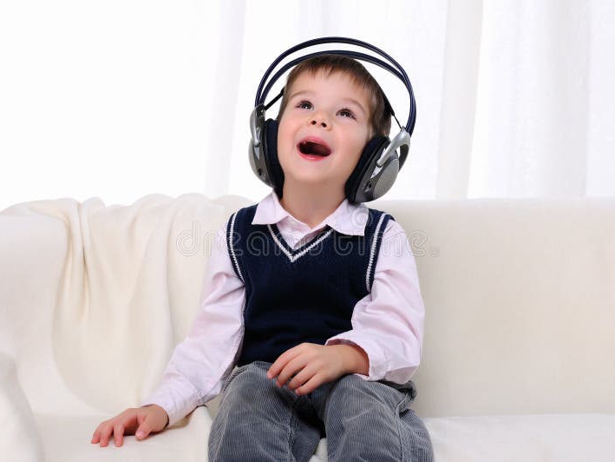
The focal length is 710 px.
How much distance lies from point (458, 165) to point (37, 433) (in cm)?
151

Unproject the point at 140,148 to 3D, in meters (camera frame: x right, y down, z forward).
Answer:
(-0.54, -0.27, 2.29)

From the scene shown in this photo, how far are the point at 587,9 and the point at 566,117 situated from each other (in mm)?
323

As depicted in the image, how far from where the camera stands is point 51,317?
140cm

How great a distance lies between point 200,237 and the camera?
5.02 feet

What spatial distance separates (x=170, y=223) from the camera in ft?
5.01

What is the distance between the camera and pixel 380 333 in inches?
46.9

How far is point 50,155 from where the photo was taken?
7.56 ft

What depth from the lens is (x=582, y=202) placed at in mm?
1516

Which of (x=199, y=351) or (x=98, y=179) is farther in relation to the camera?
(x=98, y=179)

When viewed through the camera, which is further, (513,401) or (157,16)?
(157,16)

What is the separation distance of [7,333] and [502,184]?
1532 mm

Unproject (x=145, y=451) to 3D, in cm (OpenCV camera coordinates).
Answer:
(-24, 32, 105)

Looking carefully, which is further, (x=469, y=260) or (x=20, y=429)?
(x=469, y=260)

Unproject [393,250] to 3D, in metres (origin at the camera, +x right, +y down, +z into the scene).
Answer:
(0.15, 0.04, 1.28)

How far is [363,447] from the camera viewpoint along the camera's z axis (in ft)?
3.07

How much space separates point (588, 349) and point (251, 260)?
70 cm

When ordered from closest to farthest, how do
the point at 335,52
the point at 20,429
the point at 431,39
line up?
the point at 20,429 < the point at 335,52 < the point at 431,39

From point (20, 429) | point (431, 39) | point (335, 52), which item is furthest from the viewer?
point (431, 39)

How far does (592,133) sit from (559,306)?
3.11 ft

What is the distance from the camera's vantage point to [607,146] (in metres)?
2.18

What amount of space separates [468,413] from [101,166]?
1.45 m

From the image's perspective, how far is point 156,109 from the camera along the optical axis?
227 cm
